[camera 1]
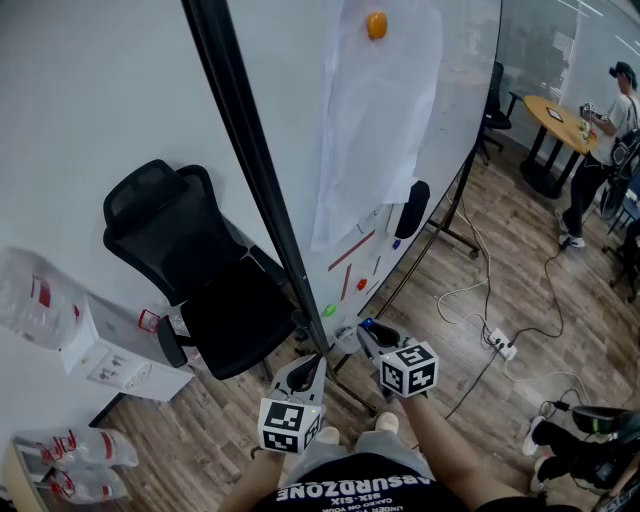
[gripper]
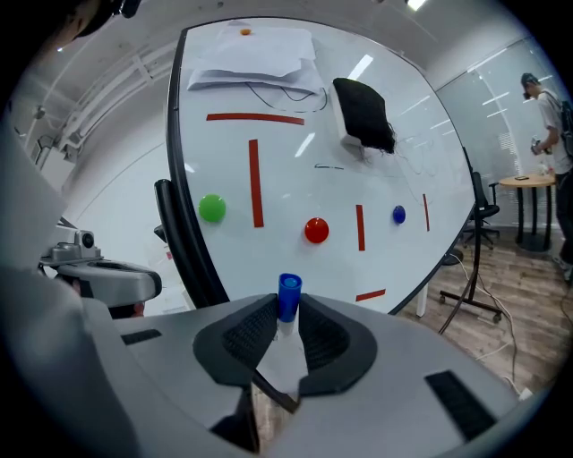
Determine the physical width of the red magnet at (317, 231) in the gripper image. 3.0 cm.
